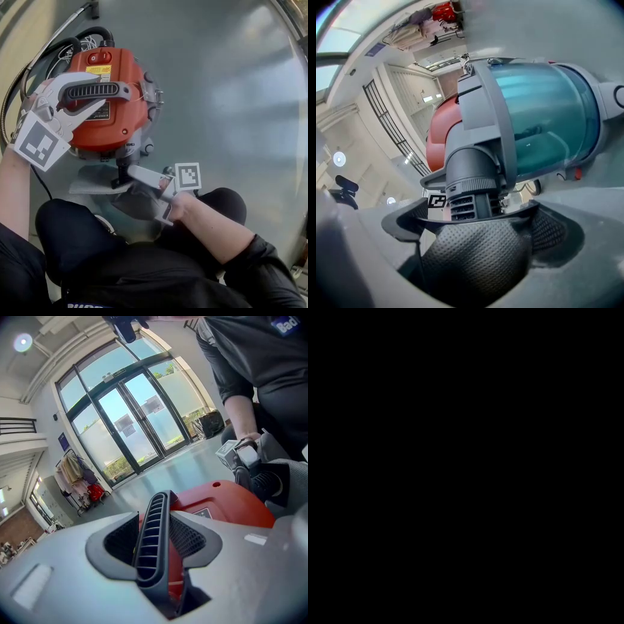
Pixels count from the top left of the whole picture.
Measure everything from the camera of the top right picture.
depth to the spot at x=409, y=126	9.0 ft.
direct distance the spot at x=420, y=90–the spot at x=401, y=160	13.3 ft.
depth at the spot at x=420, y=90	12.9 ft.
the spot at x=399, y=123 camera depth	8.4 ft.
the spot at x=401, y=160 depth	15.7 ft.
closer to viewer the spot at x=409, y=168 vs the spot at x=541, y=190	The spot at x=541, y=190.
